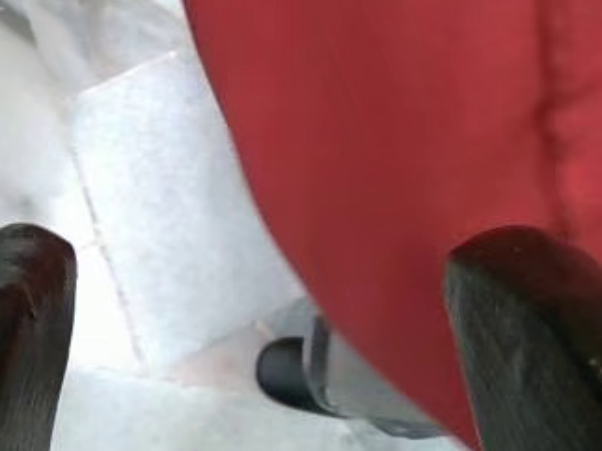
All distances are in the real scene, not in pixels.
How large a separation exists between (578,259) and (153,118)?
67.3cm

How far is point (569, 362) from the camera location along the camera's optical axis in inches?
2.87

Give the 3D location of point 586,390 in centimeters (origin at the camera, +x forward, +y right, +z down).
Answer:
(7.0, 2.5, 1.4)

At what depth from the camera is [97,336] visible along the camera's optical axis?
68.5 cm

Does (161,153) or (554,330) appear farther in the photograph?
(161,153)

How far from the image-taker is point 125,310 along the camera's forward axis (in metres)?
0.691

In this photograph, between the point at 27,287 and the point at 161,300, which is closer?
the point at 27,287

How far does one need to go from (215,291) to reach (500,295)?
625mm

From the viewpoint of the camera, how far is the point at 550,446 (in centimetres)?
7.5

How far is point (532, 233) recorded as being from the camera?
9.7 cm

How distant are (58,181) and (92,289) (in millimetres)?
114

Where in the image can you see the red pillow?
(440, 49)

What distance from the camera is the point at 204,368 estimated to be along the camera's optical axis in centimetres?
69.5

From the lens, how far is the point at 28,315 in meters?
0.074

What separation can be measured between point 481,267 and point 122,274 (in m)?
0.637

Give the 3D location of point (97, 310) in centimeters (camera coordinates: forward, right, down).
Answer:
(68.9, -19.1, 7.9)

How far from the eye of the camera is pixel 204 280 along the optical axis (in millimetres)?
701
